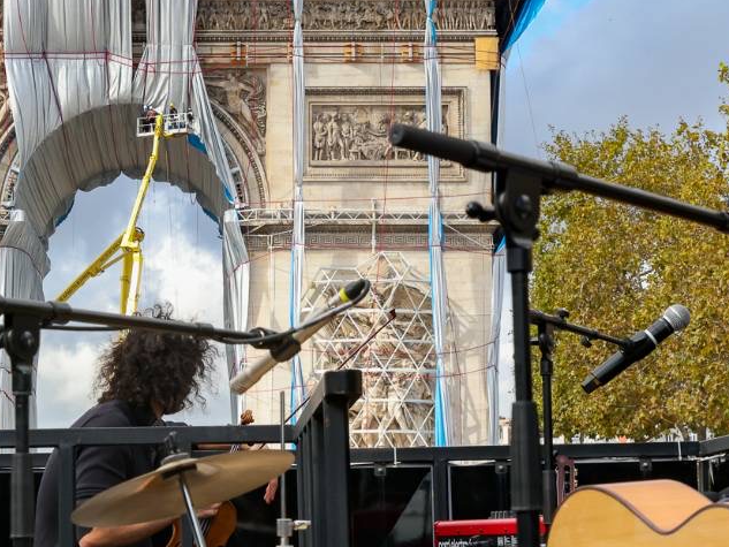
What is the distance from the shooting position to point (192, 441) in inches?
222

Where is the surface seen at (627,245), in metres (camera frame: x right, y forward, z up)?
(5.61, 33.87, 0.59)

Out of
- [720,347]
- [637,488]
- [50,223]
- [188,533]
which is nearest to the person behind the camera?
[637,488]

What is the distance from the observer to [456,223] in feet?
91.4

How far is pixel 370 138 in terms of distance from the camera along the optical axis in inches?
1097

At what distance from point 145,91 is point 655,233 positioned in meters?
10.9

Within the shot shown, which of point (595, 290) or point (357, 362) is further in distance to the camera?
point (595, 290)

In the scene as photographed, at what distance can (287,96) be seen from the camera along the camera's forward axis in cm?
2798

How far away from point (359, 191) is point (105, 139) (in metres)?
5.24

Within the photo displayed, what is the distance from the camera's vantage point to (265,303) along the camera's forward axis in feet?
90.7

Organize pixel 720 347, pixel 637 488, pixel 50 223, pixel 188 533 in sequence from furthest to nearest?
1. pixel 50 223
2. pixel 720 347
3. pixel 188 533
4. pixel 637 488

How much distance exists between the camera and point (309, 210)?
89.4 ft

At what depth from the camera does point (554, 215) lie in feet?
125

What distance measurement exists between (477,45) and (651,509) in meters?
25.9

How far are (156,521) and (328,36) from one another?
24013 millimetres

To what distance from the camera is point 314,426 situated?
429cm

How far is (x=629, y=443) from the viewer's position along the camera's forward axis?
291 inches

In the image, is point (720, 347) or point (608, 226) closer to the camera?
point (720, 347)

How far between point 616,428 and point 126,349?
2655cm

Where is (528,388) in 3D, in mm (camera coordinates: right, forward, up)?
(254, 2447, -180)

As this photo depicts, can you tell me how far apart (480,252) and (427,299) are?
5.21 ft

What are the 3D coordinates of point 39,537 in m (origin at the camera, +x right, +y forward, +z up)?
(-1.20, 5.69, -0.98)

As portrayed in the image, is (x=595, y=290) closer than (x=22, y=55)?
No
